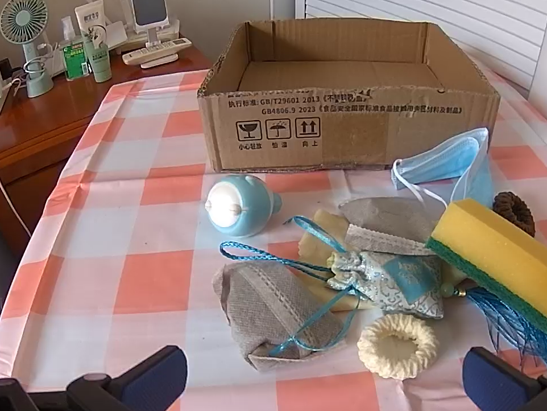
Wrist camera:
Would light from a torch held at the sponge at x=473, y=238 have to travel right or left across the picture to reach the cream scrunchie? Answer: Left.
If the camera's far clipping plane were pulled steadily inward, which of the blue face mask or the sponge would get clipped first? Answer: The blue face mask.
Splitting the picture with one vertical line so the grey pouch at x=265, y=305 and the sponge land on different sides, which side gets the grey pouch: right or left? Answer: Left.
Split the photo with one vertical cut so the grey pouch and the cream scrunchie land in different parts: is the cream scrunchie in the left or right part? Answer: Right.
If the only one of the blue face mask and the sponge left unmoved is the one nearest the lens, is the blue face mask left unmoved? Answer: No.
